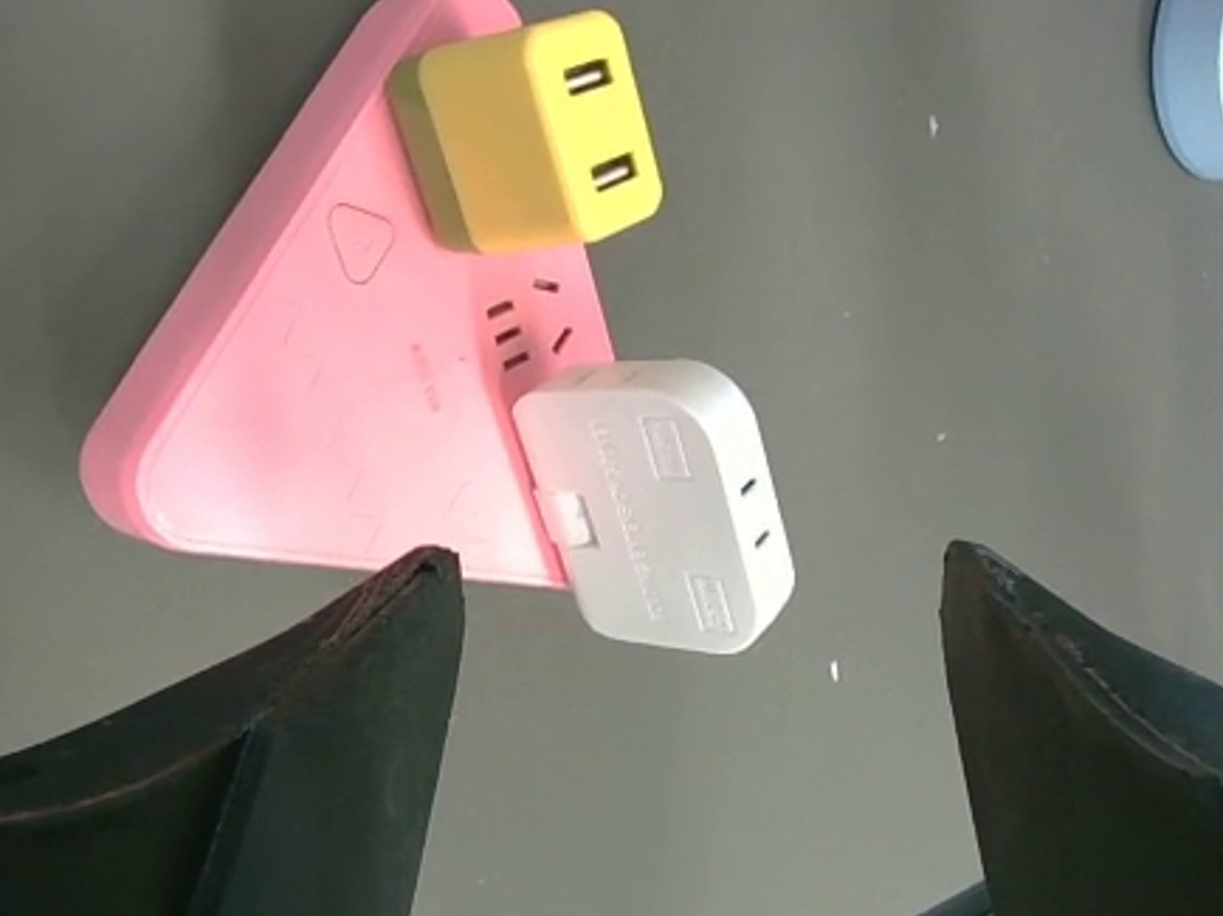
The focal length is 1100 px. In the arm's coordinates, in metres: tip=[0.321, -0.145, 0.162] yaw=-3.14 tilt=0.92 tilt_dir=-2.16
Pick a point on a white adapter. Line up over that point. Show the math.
White adapter: at (649, 463)
Where the gripper would land: (410, 462)
Gap right in the image ≈ 0.040 m
Gap up in the image ≈ 0.000 m
Image right, in the arm's axes = (cos(yaw), sin(yaw)) = (cos(-3.14), sin(-3.14)) = (-1.000, -0.002)
Image up, in the arm's axes = (-sin(yaw), cos(yaw)) = (0.002, -1.000)
Move = gap right × image right + gap up × image up = 0.040 × (-1.000, -0.002) + 0.000 × (0.002, -1.000) = (-0.040, 0.000) m
New position = tip + move = (0.321, -0.145) + (-0.040, 0.000) = (0.281, -0.145) m
Length of the move = √((-0.040)² + 0.000²) = 0.040 m
Lined up before the move (within 0.02 m)? 0.040 ≥ 0.02, so no
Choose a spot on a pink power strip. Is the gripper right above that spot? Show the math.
Pink power strip: at (311, 412)
Where the gripper would land: (410, 462)
Gap right in the image ≈ -0.021 m
Gap up in the image ≈ 0.013 m
Image right, in the arm's axes = (cos(yaw), sin(yaw)) = (cos(-3.14), sin(-3.14)) = (-1.000, -0.002)
Image up, in the arm's axes = (-sin(yaw), cos(yaw)) = (0.002, -1.000)
Move = gap right × image right + gap up × image up = -0.021 × (-1.000, -0.002) + 0.013 × (0.002, -1.000) = (0.021, -0.013) m
New position = tip + move = (0.321, -0.145) + (0.021, -0.013) = (0.342, -0.158) m
Length of the move = √(0.021² + (-0.013)²) = 0.025 m
Lined up (within 0.02 m)? 0.025 ≥ 0.02, so no
